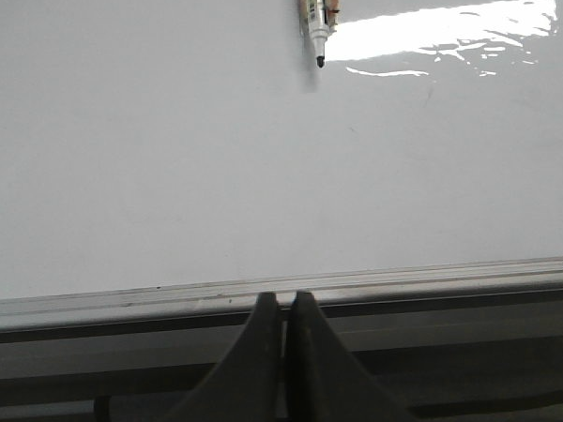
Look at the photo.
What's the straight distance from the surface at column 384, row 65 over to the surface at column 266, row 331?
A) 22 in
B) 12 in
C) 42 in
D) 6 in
B
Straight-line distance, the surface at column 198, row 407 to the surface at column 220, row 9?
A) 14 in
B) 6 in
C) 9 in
A
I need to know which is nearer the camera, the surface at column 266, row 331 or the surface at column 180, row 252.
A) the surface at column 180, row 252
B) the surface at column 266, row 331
B
